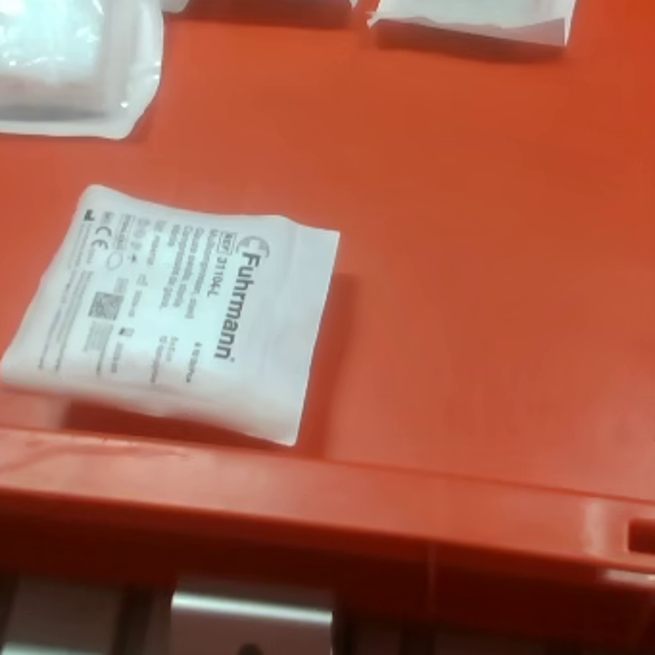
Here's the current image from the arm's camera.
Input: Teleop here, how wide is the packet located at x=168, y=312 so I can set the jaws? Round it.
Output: Approximately 3 inches.
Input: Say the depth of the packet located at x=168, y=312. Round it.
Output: Approximately 14 inches.
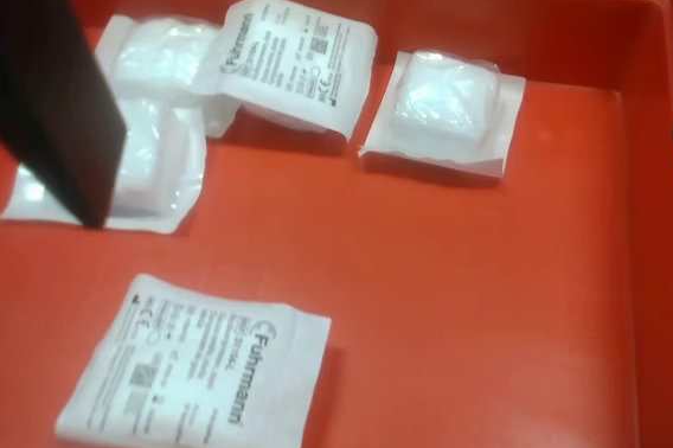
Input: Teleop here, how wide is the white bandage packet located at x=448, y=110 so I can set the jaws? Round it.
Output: Approximately 3 inches.
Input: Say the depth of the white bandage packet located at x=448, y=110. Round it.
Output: Approximately 14 inches.
